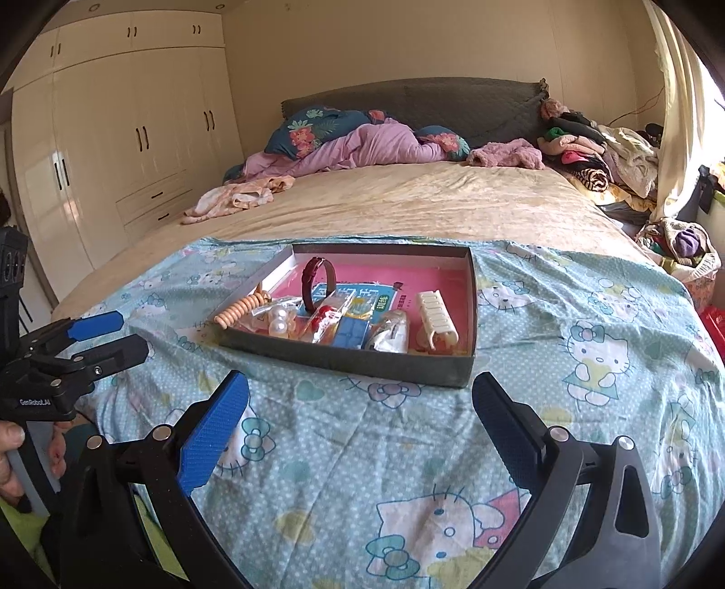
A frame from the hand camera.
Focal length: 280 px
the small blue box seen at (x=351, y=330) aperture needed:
2.8 cm
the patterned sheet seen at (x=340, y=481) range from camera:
17.9 cm
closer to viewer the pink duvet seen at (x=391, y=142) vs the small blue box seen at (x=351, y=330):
The small blue box
